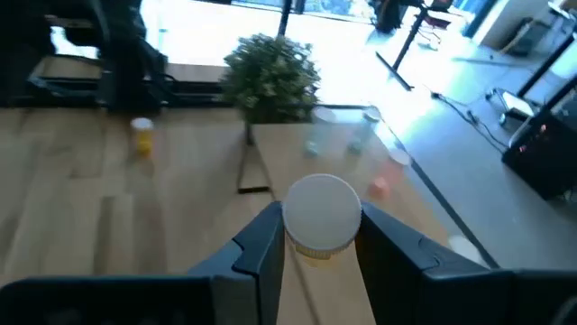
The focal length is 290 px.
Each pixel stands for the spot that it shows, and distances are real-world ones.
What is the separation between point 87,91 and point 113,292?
672mm

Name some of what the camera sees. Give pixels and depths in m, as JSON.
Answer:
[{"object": "white cap", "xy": [322, 212], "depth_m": 0.093}]

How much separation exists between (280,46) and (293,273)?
34.6cm

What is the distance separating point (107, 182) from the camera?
45.5 centimetres

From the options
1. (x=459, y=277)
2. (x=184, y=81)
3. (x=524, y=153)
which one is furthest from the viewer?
(x=524, y=153)

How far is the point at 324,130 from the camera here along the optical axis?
439 mm

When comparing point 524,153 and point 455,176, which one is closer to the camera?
point 455,176

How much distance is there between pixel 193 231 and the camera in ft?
1.42

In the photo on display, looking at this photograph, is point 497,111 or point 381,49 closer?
point 497,111

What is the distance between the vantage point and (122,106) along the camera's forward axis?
570 millimetres

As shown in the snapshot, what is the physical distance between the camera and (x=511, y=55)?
454.9 cm

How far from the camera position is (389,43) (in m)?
3.56

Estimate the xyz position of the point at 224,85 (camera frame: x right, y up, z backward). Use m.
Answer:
(-0.117, 0.132, -0.496)

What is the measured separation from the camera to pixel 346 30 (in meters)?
3.63

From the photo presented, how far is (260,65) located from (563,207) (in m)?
2.72

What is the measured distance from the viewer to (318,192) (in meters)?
0.10

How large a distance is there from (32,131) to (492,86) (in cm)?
421.9

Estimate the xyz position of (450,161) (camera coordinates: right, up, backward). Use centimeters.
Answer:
(120.2, 1.3, -223.6)
